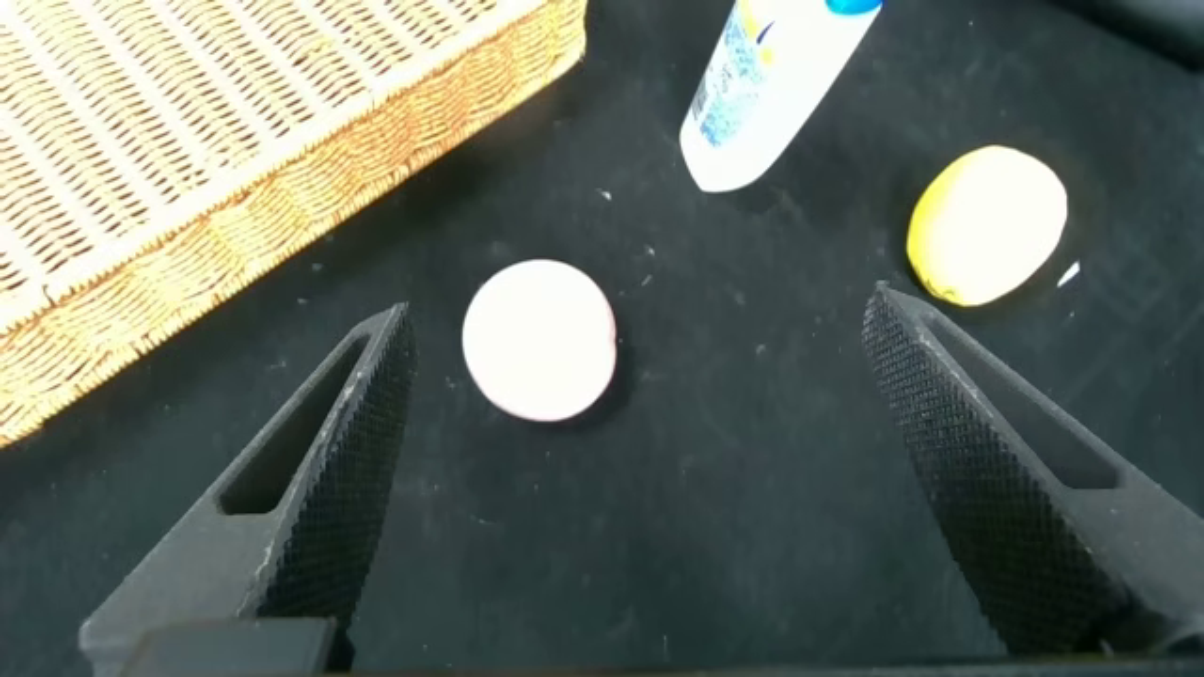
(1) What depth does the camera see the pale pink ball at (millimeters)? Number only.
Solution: 252
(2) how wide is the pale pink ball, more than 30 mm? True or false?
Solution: true
